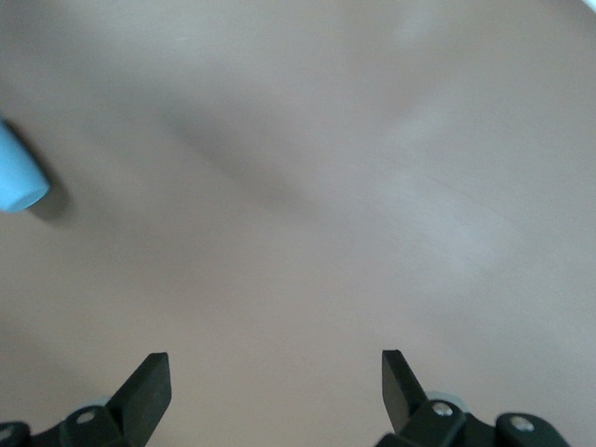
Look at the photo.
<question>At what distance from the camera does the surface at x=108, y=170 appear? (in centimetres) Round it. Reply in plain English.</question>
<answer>Measured from the camera, the surface at x=108, y=170 is 44 centimeters away.</answer>
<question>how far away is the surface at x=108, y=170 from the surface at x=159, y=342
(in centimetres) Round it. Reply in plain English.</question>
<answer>The 3D distance between the surface at x=159, y=342 and the surface at x=108, y=170 comes to 24 centimeters.</answer>
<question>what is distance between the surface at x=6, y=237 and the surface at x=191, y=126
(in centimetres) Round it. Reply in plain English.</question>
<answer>The estimated distance from the surface at x=191, y=126 to the surface at x=6, y=237 is 29 centimeters.</answer>
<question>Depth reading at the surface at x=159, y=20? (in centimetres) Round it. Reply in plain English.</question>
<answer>The distance between the lens and the surface at x=159, y=20 is 40 centimeters.</answer>
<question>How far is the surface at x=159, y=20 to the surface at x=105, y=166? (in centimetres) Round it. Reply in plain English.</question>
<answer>The direct distance between the surface at x=159, y=20 and the surface at x=105, y=166 works out to 18 centimeters.</answer>
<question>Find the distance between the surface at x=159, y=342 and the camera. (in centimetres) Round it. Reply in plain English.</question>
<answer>The distance from the camera to the surface at x=159, y=342 is 49 centimeters.</answer>
